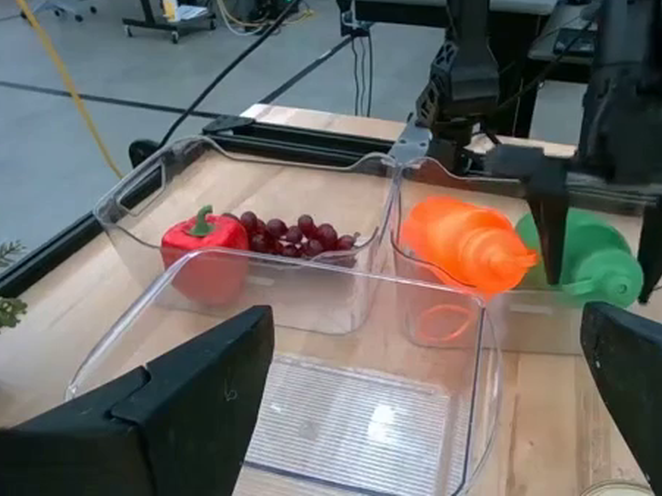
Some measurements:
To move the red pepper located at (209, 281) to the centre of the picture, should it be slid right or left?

Right.

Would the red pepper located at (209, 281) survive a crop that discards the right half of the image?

Yes.

